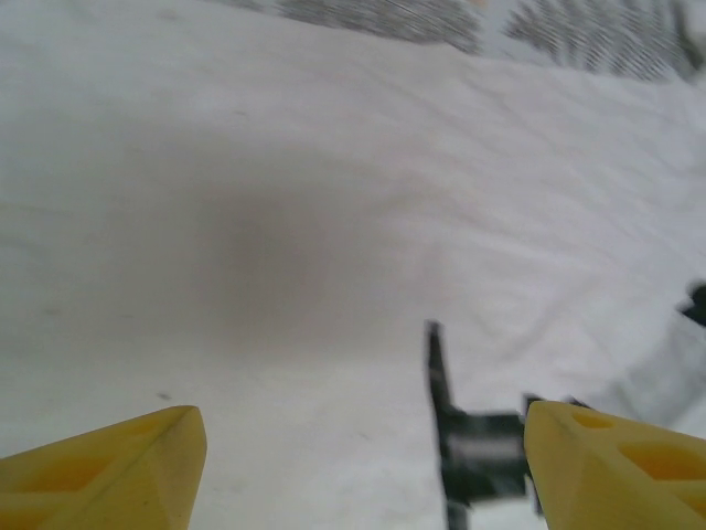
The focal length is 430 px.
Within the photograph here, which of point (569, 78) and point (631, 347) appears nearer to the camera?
point (631, 347)

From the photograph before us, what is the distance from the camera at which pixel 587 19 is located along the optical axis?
0.934 feet

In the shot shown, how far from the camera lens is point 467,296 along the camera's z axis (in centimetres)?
21.3

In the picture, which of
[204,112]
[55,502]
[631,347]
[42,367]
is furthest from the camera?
[631,347]

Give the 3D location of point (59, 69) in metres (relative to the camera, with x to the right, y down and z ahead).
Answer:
(-0.132, -0.087, 0.188)

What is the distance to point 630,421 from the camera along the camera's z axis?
0.078 m

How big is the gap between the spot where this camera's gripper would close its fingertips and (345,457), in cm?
9.7

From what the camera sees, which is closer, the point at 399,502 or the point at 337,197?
the point at 399,502

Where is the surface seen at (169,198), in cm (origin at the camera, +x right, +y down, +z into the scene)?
(-8.2, -2.9, 18.7)

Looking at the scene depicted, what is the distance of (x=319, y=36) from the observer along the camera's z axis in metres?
0.226

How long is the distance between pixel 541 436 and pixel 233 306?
133mm

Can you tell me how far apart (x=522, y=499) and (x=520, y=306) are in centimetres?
8.9

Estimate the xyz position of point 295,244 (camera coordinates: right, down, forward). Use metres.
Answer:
(-0.028, -0.010, 0.197)

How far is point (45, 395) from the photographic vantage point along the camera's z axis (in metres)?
0.158

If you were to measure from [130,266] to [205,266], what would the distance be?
0.097ft

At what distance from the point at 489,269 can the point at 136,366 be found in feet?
0.548

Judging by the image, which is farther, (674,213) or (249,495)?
(674,213)

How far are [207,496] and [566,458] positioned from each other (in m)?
0.139

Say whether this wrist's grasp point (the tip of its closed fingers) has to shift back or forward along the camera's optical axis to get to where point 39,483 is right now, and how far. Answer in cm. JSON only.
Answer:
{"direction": "back", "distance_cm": 2.8}

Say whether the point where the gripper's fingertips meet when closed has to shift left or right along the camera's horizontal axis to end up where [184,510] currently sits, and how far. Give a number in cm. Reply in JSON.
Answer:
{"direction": "left", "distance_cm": 3.6}

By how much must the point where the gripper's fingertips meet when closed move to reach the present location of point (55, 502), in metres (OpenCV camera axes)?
(-0.043, -0.002, -0.036)

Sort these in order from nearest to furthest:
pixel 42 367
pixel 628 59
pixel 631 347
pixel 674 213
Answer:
pixel 42 367
pixel 631 347
pixel 674 213
pixel 628 59

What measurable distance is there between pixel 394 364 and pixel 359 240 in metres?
0.060

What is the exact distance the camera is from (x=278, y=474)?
171 millimetres

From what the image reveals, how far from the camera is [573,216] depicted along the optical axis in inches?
9.53

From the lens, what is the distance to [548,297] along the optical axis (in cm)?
22.4

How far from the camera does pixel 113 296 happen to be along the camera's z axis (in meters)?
0.172
